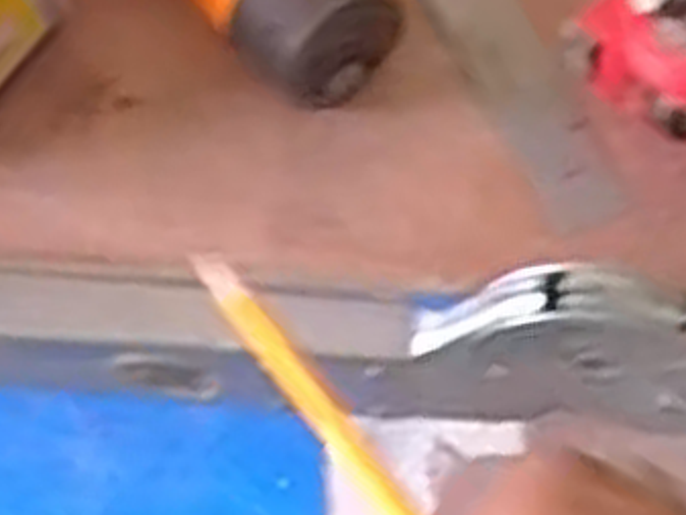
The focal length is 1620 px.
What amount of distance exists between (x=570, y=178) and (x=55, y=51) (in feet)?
0.591

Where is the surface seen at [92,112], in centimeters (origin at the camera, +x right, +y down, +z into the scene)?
(-8.3, -4.8, 54.8)

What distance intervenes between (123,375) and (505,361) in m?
0.133

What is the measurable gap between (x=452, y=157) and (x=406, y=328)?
5.9cm

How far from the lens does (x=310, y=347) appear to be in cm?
53.0

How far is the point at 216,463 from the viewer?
1.466 meters

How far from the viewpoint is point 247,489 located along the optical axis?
1.460 meters

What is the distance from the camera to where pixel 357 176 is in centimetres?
53.3

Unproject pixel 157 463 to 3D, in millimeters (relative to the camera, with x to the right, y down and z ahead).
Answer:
(-166, 185, 1473)

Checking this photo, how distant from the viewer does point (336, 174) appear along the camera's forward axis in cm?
53.3

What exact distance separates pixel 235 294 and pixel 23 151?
0.142m

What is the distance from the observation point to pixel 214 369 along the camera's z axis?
0.563 m

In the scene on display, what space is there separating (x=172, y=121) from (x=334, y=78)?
59mm

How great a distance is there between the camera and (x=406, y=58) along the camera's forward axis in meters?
0.546

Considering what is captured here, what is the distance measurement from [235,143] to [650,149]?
0.137 meters

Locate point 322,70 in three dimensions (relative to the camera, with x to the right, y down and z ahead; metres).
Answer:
(-0.006, -0.059, 0.514)

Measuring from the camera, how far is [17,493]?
4.858 feet

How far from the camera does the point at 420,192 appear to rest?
53.1 centimetres
